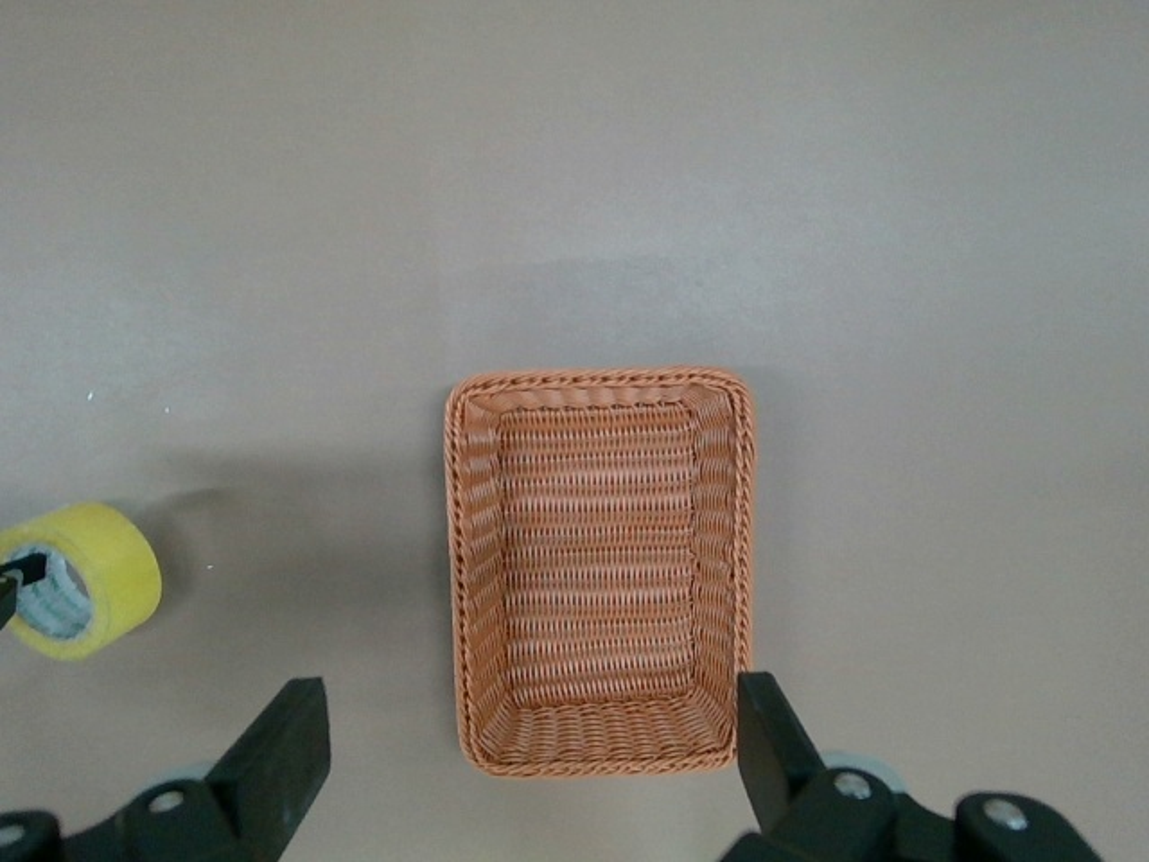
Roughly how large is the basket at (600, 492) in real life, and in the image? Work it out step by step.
True size ≈ 33.1 cm
Opposite edges: (598, 371), (605, 772)
Apparent size = √((605 - 598)² + (772 - 371)²) = 401 px
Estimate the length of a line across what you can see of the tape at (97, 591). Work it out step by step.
True size ≈ 11.6 cm
Opposite edges: (56, 513), (101, 648)
Apparent size = √((101 - 56)² + (648 - 513)²) = 142 px
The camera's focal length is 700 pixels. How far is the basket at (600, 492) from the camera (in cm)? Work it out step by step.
Distance = focal length × true size / apparent size = 700 × 33.1 / 401 = 57.8 cm
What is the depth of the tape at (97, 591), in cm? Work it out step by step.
Distance = focal length × true size / apparent size = 700 × 11.6 / 142 = 57.2 cm
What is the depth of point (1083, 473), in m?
0.611
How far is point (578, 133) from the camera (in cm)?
57.6
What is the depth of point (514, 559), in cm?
61.5
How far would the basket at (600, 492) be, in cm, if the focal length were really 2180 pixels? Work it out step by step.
Distance = focal length × true size / apparent size = 2180 × 33.1 / 401 = 179.9 cm
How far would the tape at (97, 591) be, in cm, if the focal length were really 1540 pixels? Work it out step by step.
Distance = focal length × true size / apparent size = 1540 × 11.6 / 142 = 125.8 cm
